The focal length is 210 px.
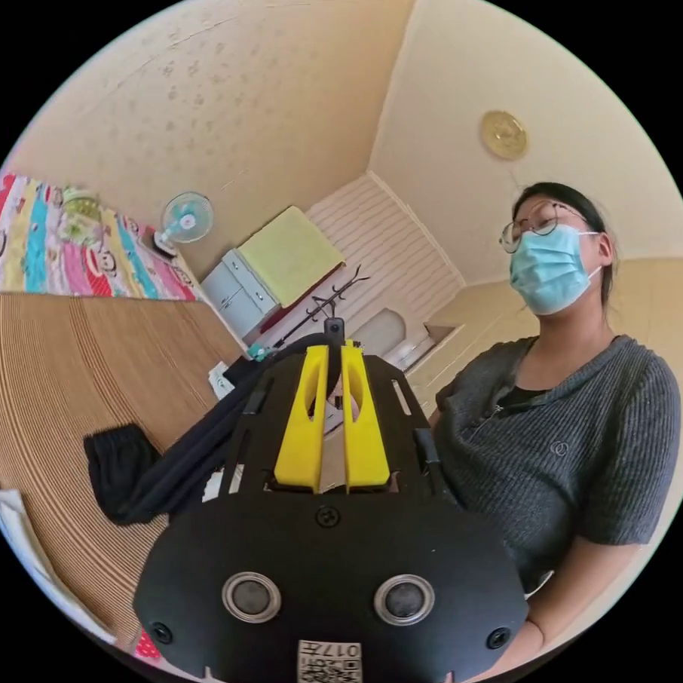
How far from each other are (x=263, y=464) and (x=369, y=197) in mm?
2935

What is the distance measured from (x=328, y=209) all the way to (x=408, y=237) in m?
1.037

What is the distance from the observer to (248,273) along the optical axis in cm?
195.7

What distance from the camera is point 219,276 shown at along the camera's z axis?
194.5cm

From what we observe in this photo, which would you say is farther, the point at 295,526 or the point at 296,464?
the point at 296,464

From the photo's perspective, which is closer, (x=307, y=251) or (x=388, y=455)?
(x=388, y=455)

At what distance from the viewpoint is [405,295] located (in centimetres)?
252.2

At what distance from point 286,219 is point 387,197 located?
4.325 feet

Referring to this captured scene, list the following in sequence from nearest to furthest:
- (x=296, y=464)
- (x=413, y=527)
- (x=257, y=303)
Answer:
1. (x=413, y=527)
2. (x=296, y=464)
3. (x=257, y=303)

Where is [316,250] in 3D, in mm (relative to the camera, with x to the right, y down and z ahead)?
(-259, -944, 2094)

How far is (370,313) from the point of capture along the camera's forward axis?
253.7cm

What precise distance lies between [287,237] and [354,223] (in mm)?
849

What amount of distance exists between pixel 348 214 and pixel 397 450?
2.765 metres

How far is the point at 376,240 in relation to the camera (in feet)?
7.873

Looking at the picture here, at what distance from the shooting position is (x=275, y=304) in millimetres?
2019

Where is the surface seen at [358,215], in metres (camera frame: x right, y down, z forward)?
(0.209, -1.538, 2.342)

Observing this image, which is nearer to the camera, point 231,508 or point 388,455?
point 231,508

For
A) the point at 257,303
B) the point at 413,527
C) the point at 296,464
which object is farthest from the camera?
the point at 257,303

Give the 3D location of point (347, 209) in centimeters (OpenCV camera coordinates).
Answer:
(7.3, -161.5, 232.4)

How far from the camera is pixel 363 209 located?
91.92 inches

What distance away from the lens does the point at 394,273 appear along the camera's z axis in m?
2.474

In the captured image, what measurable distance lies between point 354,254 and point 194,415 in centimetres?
230.1

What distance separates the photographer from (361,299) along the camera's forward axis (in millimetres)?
2494
